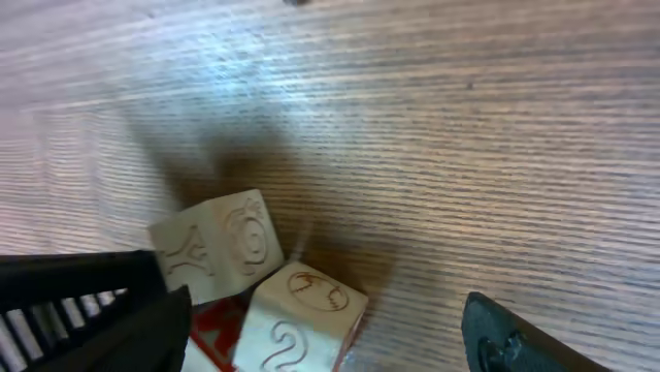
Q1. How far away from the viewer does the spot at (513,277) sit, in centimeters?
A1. Approximately 10.1 cm.

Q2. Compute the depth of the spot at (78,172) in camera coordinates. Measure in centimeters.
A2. Roughly 16.5 cm.

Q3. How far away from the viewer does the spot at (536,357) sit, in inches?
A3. Looks like 2.5 in.

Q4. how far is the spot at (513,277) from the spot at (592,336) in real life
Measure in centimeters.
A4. Just about 2.6 cm.

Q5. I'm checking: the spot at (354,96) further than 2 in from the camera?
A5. Yes.

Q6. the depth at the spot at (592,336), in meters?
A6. That's 0.096 m.

